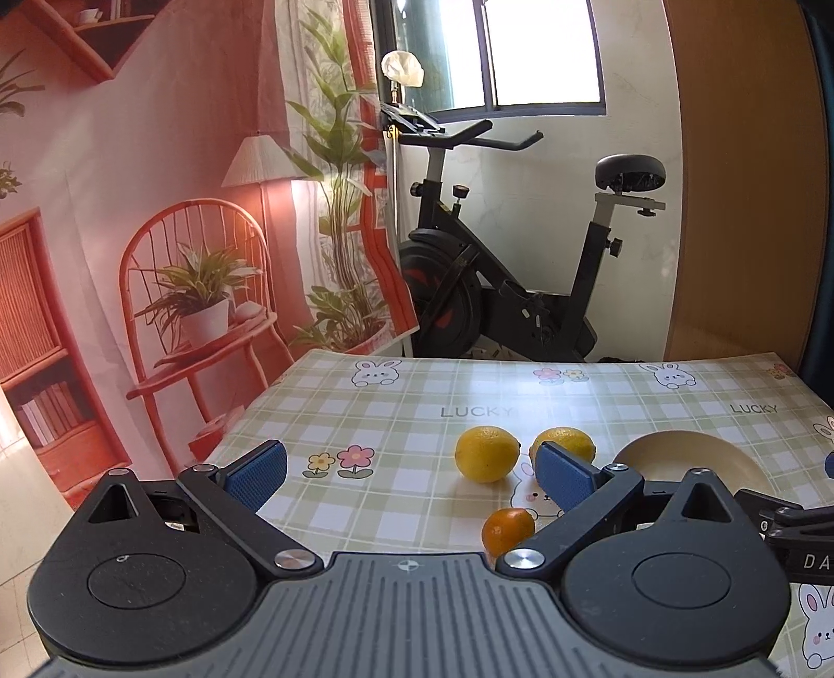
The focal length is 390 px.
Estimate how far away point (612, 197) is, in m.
0.857
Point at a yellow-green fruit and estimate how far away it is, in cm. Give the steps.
Pixel: (488, 452)
Edges: (457, 442), (514, 465)
Size in the image = sqrt((514 - 457)^2 + (465 - 442)^2) = 61 px
True size: about 5.7 cm
Distance = focal length * true size / size in the image = 390 * 5.7 / 61 = 36.4 cm
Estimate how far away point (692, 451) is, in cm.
32.1
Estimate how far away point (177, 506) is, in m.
0.084
